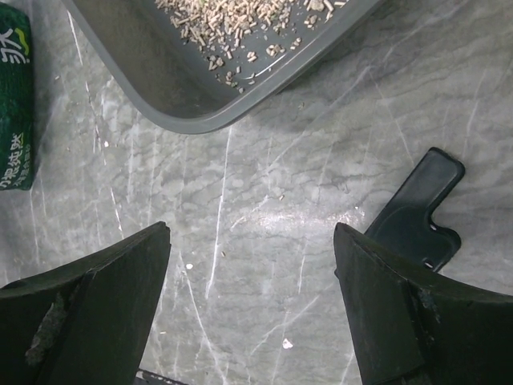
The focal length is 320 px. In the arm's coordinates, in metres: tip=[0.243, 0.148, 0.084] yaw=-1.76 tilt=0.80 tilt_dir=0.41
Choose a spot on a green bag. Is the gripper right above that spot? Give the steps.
Green bag: at (17, 78)
Where the gripper would land: (312, 195)
Gap right in the image ≈ -0.302 m
Gap up in the image ≈ 0.088 m
Image right, in the arm's axes = (cos(yaw), sin(yaw)) = (cos(-1.76), sin(-1.76)) = (-0.188, -0.982)
Image up, in the arm's axes = (-sin(yaw), cos(yaw)) = (0.982, -0.188)
Move = gap right × image right + gap up × image up = -0.302 × (-0.188, -0.982) + 0.088 × (0.982, -0.188) = (0.143, 0.280) m
New position = tip + move = (0.243, 0.148) + (0.143, 0.280) = (0.386, 0.428) m
Length of the move = √(0.143² + 0.280²) = 0.314 m
Lined up (within 0.02 m)? 0.314 ≥ 0.02, so no
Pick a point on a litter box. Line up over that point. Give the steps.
Litter box: at (163, 74)
Where the gripper would land: (312, 195)
Gap right in the image ≈ -0.091 m
Gap up in the image ≈ 0.078 m
Image right, in the arm's axes = (cos(yaw), sin(yaw)) = (cos(-1.76), sin(-1.76)) = (-0.188, -0.982)
Image up, in the arm's axes = (-sin(yaw), cos(yaw)) = (0.982, -0.188)
Move = gap right × image right + gap up × image up = -0.091 × (-0.188, -0.982) + 0.078 × (0.982, -0.188) = (0.094, 0.075) m
New position = tip + move = (0.243, 0.148) + (0.094, 0.075) = (0.337, 0.223) m
Length of the move = √(0.094² + 0.075²) = 0.120 m
Lined up to begin with (within 0.02 m)? 0.120 ≥ 0.02, so no
